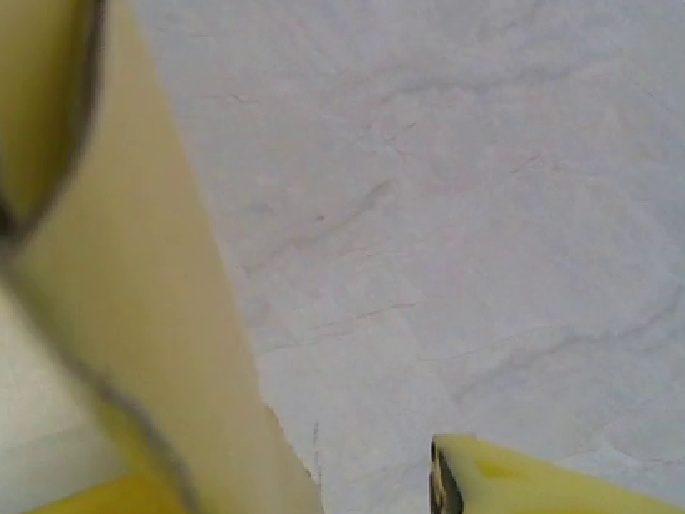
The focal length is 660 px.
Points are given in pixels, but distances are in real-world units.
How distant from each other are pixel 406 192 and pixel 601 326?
149mm

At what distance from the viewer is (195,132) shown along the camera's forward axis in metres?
0.344

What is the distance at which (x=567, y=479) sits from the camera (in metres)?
0.077

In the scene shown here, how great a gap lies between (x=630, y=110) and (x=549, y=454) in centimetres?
22.4

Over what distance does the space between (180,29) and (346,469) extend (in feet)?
0.830

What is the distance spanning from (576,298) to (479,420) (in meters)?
0.096

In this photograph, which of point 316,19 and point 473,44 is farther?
point 473,44

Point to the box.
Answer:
[97, 202]

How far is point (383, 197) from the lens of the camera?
1.216 ft

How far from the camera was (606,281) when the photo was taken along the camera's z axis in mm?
408

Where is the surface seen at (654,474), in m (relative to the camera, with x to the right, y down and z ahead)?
(0.191, 0.133, 0.408)

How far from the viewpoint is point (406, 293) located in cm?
37.1

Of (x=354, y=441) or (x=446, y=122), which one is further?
(x=446, y=122)

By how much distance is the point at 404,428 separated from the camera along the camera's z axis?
14.40 inches

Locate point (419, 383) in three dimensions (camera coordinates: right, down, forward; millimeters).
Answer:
(43, 70, 370)

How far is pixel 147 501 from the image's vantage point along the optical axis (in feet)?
0.241

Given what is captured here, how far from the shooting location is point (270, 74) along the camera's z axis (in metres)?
0.357

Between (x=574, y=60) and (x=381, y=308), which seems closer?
(x=381, y=308)
